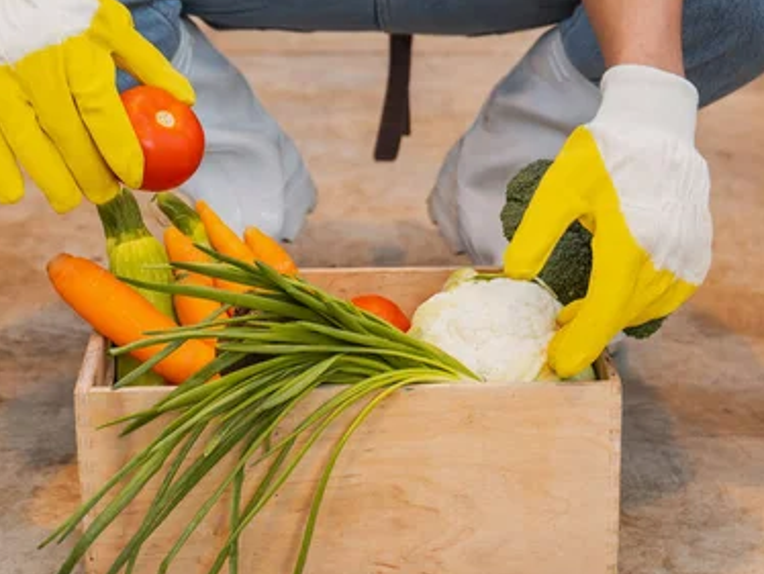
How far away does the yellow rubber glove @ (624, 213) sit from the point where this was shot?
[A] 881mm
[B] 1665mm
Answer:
B
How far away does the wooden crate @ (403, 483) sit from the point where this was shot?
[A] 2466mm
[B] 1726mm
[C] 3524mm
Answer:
B
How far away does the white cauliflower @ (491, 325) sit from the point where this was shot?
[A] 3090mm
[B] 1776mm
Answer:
B
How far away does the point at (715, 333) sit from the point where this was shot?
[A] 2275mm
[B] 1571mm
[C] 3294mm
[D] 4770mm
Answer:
A
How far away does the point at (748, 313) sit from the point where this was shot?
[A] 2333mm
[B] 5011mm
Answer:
A
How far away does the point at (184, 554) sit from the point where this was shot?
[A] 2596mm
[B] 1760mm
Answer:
B
